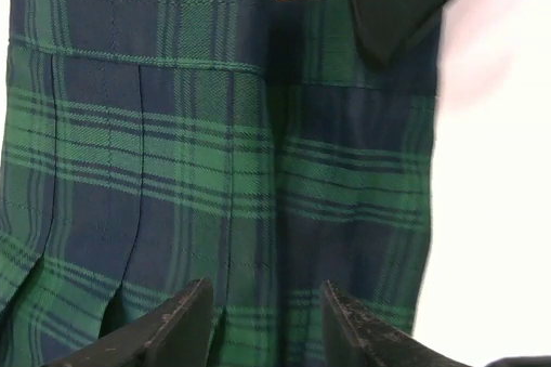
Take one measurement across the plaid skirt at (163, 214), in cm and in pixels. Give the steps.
Real span ≈ 23.3 cm
Opposite edges: (0, 172), (420, 282)
Span in pixels = √((420 − 0)² + (282 − 172)²) = 434 px
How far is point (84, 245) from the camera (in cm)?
22.5
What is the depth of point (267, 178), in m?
0.188
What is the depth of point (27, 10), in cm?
19.9
